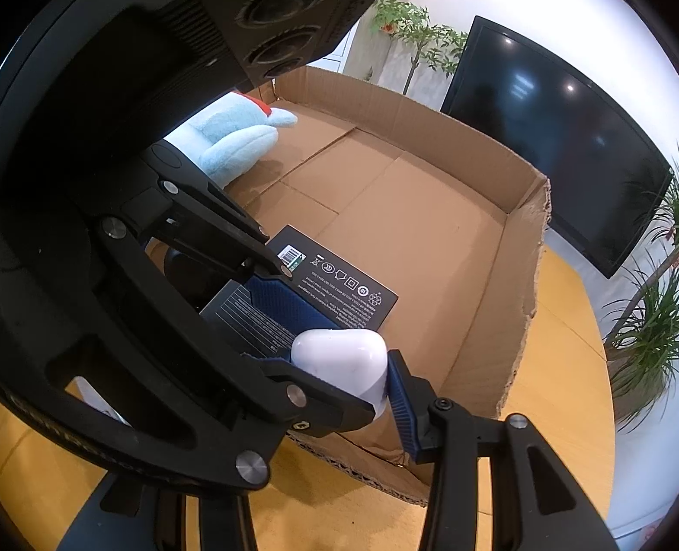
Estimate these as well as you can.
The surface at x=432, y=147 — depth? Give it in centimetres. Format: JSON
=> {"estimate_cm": 30.5}
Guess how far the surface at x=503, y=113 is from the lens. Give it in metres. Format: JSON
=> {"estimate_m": 0.742}
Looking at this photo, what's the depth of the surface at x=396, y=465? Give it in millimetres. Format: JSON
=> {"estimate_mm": 156}
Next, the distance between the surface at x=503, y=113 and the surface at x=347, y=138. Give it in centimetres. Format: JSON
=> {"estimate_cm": 87.5}
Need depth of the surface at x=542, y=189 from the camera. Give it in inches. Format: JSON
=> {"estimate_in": 9.2}
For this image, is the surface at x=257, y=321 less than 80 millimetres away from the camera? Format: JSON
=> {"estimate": false}
